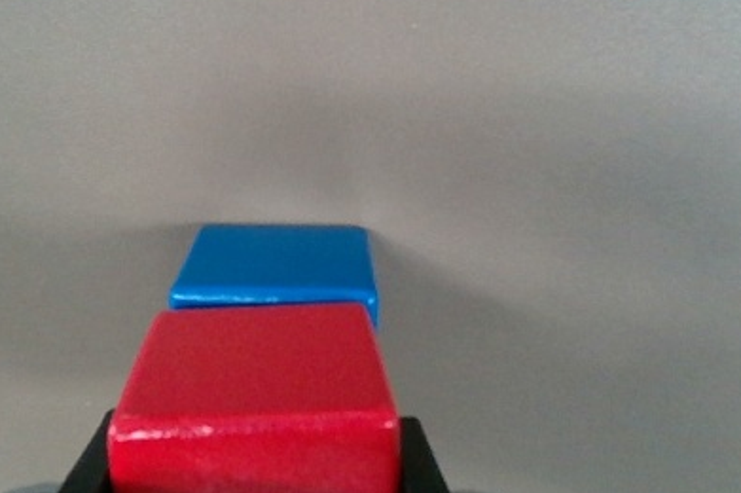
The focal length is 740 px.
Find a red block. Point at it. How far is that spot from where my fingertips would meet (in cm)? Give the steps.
Where the fingertips would meet: pixel (271, 454), depth ≈ 16.4 cm
Red block: pixel (253, 435), depth ≈ 12.7 cm
Ahead = object depth - fingertip depth = 12.7 - 16.4 = -3.7 cm
Right of the fingertips ≈ -0.1 cm
Down from the fingertips ≈ -1.7 cm
Distance = √(ahead² + right² + down²) = √((-3.7)² + (-0.1)² + (-1.7)²) = 4.1 cm
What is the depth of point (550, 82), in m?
0.204
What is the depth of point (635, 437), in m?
0.236
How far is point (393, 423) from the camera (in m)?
0.129
